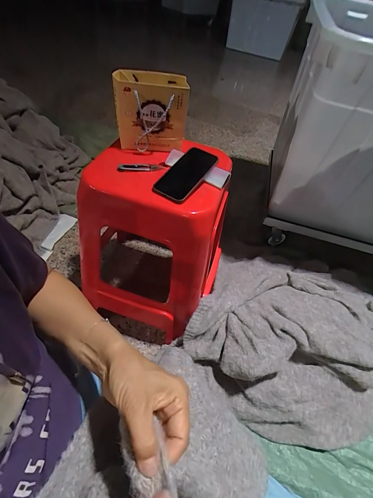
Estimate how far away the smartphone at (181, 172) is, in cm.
57.2
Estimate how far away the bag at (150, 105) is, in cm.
61.6
